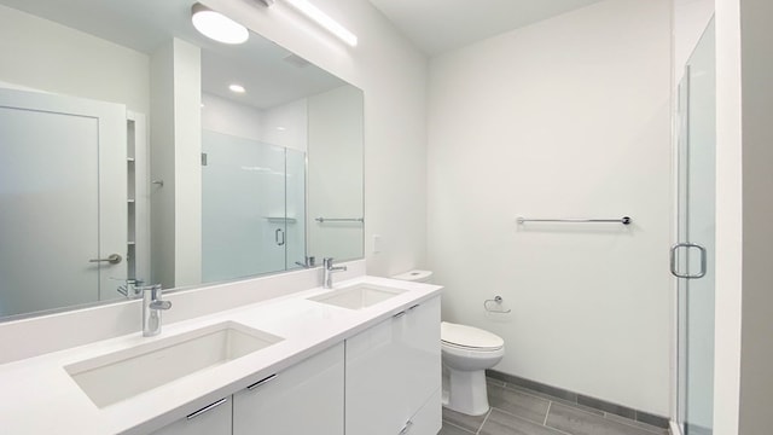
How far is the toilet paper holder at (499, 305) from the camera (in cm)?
228.7
